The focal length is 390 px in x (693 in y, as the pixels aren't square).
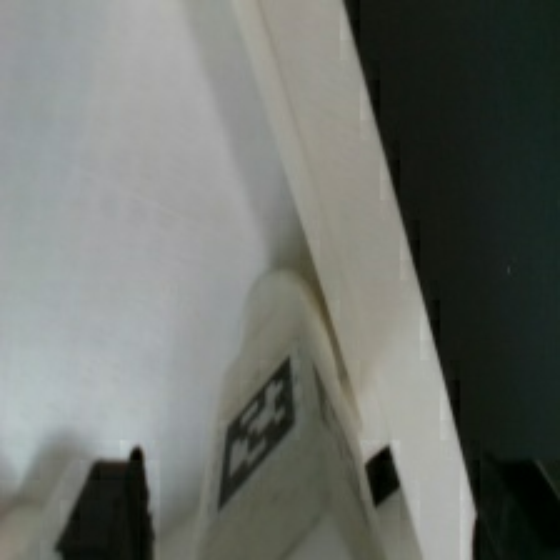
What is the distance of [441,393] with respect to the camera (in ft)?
0.422

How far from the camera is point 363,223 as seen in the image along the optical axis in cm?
11.8

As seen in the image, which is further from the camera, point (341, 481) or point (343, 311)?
point (343, 311)

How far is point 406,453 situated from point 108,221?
0.113m

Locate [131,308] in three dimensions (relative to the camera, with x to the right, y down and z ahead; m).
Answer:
(-0.057, 0.007, 0.147)

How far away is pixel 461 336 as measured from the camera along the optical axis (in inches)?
6.14

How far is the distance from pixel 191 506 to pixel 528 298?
0.466 feet

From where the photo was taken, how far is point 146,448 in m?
0.157

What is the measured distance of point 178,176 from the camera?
14.0 centimetres

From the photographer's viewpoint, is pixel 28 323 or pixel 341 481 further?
pixel 28 323

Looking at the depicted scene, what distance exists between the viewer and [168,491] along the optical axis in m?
0.160

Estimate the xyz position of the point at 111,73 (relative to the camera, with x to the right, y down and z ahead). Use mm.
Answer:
(-58, -38, 134)

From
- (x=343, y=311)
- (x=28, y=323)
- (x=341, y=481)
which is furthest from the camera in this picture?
(x=28, y=323)

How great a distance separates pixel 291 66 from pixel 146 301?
0.075m

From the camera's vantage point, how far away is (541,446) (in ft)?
0.545

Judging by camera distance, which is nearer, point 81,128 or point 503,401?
point 81,128

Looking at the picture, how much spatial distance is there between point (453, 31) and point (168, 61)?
9.8 centimetres

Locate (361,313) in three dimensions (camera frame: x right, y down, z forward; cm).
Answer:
(2.4, 0.7, 12.3)

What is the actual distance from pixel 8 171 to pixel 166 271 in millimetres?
57

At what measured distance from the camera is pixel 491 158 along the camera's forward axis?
0.146 m

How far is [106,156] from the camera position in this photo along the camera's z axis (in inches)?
5.44

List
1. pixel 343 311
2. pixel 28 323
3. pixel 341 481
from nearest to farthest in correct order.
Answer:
pixel 341 481
pixel 343 311
pixel 28 323

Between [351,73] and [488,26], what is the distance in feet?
0.203
